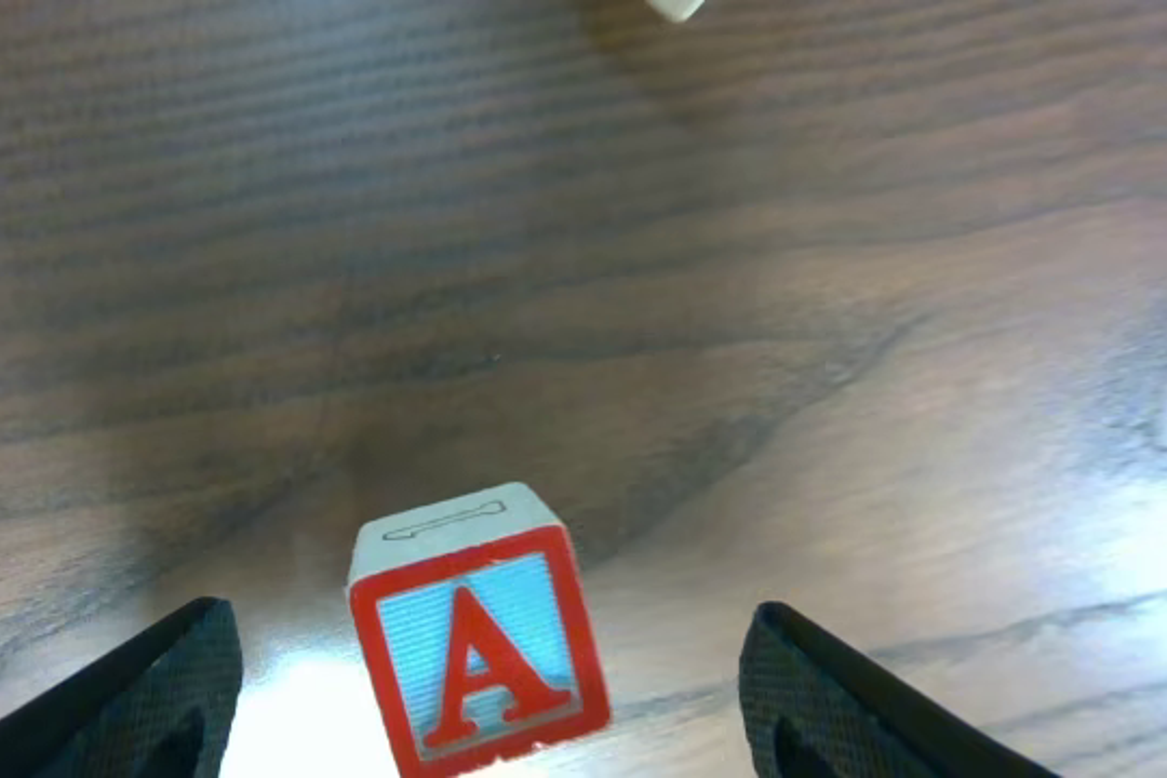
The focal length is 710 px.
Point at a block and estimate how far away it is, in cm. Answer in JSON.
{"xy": [467, 606], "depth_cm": 8.7}
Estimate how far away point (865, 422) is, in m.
0.13
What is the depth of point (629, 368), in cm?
12.4
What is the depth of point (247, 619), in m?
0.12
